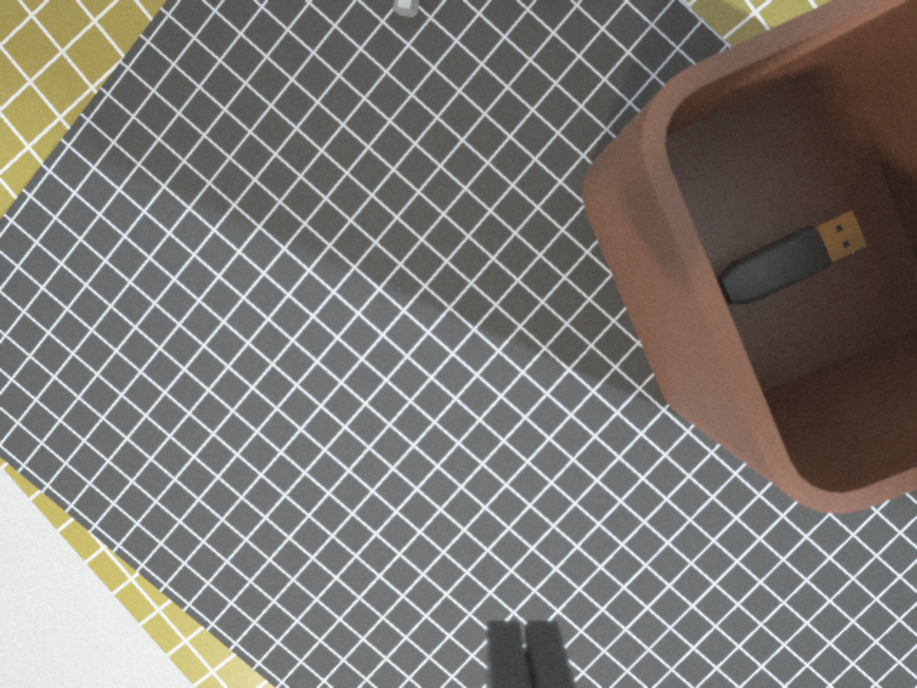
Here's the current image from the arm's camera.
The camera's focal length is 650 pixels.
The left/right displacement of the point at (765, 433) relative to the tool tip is 0.053 metres right.
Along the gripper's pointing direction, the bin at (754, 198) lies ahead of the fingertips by 0.111 metres.
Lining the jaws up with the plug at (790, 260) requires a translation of 0.091 metres right and 0.065 metres up.
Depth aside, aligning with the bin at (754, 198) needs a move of 0.083 metres right and 0.085 metres up.
